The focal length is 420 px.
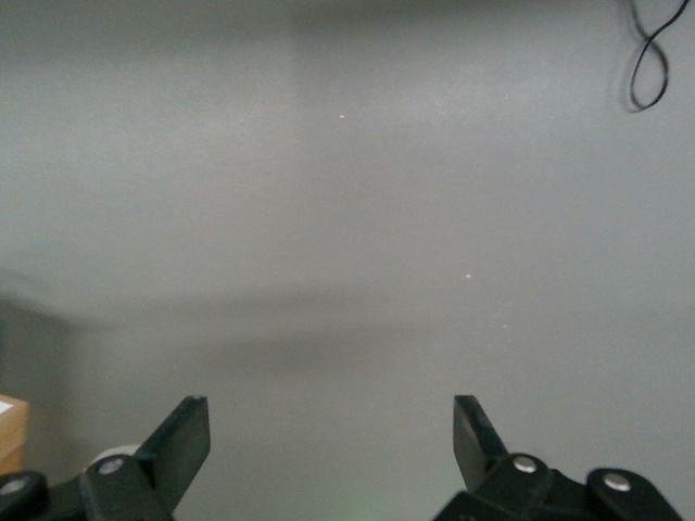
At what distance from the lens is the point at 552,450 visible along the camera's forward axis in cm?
58.7

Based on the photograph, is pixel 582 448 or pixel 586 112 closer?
pixel 586 112

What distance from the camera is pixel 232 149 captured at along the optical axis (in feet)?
1.75

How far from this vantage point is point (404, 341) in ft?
1.87

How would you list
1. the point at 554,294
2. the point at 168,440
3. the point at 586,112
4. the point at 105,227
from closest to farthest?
the point at 168,440 < the point at 586,112 < the point at 554,294 < the point at 105,227

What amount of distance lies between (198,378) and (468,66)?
0.55 metres

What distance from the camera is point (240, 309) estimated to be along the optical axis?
22.96 inches

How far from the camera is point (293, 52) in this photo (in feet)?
1.64

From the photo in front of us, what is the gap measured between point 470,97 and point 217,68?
30.9 centimetres

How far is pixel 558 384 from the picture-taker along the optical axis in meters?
0.56

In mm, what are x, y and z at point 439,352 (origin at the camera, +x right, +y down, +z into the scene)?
(120, 122, 570)

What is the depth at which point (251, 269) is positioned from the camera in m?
0.57

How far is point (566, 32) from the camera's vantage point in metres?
0.47

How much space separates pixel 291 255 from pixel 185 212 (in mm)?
154

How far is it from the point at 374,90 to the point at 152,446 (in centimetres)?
47.1

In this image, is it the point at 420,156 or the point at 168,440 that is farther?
the point at 420,156

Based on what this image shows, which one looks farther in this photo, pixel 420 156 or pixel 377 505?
pixel 377 505

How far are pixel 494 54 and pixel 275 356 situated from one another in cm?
47.6

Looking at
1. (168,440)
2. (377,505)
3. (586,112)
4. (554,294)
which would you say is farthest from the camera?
(377,505)

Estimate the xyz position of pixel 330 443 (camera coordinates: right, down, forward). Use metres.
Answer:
(-0.029, 0.268, 0.618)

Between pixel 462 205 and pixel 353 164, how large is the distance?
0.475 feet

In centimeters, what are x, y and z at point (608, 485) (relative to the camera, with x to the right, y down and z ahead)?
(5.9, 5.1, 9.5)

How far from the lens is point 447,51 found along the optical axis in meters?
0.48
